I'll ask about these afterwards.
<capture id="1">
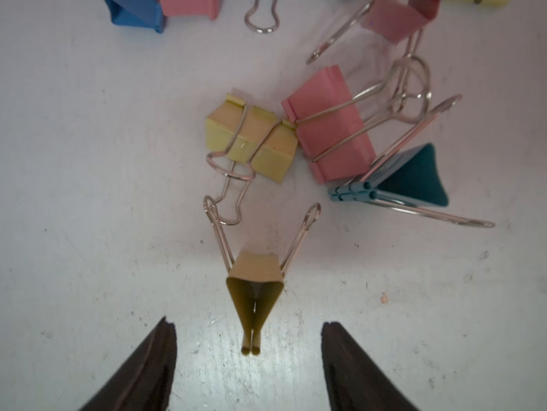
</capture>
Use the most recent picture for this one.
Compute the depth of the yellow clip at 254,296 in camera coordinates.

0.105 m

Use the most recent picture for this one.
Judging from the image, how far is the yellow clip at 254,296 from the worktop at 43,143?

0.170 m

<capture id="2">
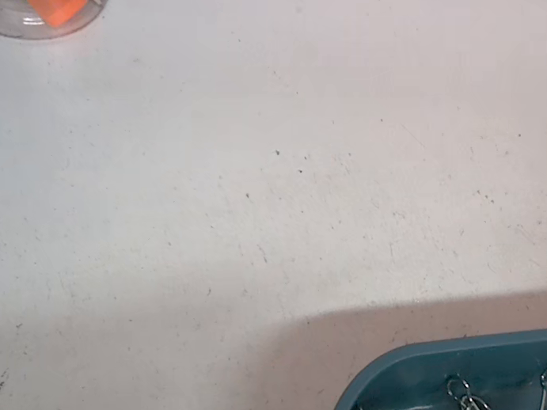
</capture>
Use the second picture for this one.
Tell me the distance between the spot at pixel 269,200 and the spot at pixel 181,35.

0.119 m

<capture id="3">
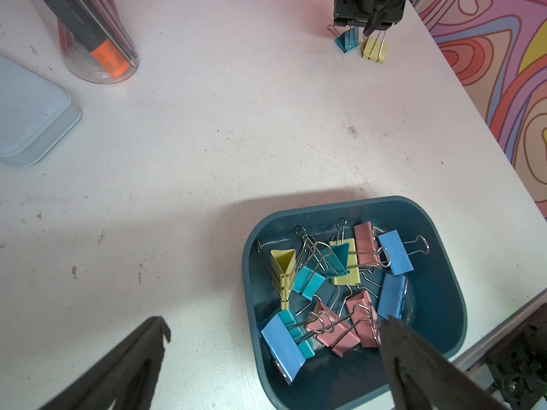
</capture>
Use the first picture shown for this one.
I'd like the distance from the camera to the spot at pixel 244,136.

0.124 m

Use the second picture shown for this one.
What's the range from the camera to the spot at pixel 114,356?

0.271 m

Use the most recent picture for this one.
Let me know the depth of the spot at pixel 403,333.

0.082 m

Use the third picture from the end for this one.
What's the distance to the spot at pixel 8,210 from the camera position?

0.142 m

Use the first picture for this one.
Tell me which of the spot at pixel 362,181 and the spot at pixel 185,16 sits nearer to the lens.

the spot at pixel 362,181

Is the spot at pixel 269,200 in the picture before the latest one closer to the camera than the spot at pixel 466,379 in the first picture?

nope

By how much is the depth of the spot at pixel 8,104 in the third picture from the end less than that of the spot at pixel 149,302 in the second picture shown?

0.145 m

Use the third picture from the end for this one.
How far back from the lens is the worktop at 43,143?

0.142 m

